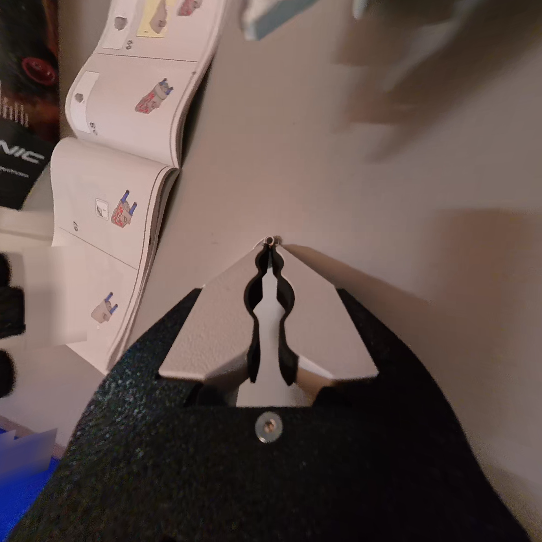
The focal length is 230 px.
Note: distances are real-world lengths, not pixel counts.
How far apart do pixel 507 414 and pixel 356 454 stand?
0.448 ft

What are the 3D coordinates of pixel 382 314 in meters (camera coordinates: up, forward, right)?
(-0.027, 0.140, 0.068)

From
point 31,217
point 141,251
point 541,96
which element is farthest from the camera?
point 31,217

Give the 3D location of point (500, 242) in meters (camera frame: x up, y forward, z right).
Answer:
(0.015, 0.122, 0.122)

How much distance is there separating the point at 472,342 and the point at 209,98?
0.795 ft

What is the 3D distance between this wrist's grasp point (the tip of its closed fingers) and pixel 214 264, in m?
0.051

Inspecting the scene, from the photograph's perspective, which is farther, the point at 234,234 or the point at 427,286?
the point at 234,234

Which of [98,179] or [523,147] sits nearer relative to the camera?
[523,147]

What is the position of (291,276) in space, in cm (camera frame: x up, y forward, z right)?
(-0.3, 10.5, 0.9)

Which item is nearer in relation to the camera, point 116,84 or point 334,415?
point 334,415

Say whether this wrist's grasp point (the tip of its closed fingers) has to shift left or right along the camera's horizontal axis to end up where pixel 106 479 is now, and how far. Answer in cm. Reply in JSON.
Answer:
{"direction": "left", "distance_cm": 3.1}

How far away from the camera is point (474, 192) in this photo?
125mm

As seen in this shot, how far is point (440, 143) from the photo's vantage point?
130 mm

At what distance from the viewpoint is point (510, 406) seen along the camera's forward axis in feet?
0.393

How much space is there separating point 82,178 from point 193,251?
0.124m

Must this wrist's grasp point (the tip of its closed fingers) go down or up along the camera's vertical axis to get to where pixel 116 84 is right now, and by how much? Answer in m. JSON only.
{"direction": "up", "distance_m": 0.142}

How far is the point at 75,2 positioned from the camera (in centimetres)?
22.5

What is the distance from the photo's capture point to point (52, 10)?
22.9 cm

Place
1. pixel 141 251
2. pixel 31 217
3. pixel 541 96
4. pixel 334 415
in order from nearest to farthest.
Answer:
pixel 334 415, pixel 541 96, pixel 141 251, pixel 31 217

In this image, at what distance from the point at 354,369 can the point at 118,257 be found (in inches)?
8.39

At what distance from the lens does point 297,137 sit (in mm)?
156

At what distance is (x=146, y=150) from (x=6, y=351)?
0.937 ft

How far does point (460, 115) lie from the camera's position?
0.127 m

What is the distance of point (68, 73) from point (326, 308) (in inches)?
13.43

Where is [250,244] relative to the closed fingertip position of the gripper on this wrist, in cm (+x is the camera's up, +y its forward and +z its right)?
(0.5, 1.5, -1.5)

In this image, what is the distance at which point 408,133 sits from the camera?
0.135m

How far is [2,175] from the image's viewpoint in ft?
0.726
